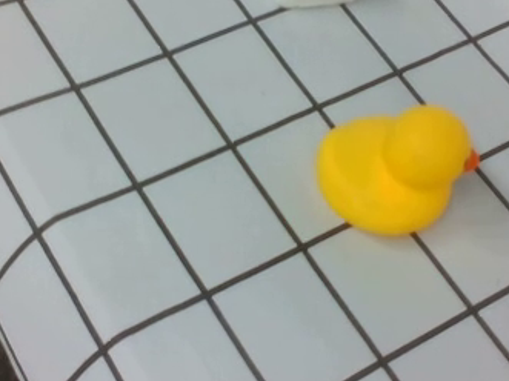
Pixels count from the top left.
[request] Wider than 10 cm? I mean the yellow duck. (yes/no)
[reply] no
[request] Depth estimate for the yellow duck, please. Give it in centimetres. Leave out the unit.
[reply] 32.8
